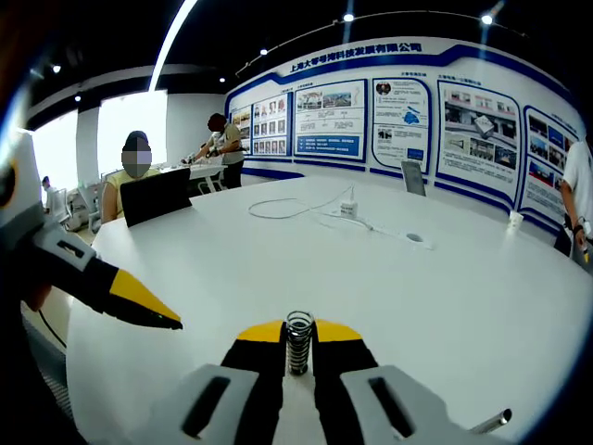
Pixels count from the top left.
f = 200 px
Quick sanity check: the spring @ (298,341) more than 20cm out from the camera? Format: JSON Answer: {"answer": false}
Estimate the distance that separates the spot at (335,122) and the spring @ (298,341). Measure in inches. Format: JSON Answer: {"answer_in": 100.7}
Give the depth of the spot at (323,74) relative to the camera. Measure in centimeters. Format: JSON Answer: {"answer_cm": 200.8}
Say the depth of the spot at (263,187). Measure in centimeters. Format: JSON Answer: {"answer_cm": 78.3}
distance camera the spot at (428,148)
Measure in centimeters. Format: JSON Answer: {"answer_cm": 153.8}
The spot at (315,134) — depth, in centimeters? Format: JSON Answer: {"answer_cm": 246.1}
